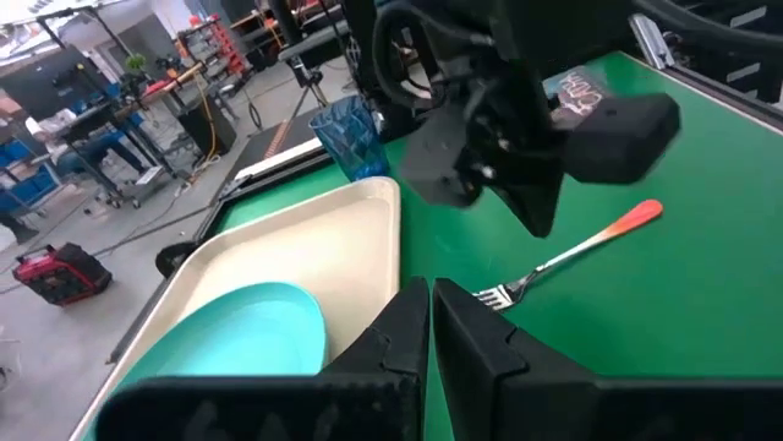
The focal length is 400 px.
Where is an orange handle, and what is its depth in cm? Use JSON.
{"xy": [649, 210], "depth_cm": 34.5}
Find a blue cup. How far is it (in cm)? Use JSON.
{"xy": [344, 126], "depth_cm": 54.1}
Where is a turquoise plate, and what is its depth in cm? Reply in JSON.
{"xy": [253, 335], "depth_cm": 42.4}
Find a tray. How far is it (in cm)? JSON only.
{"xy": [322, 245], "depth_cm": 51.8}
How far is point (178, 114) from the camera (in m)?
4.416
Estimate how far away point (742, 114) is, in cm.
38.8
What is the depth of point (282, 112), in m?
4.665
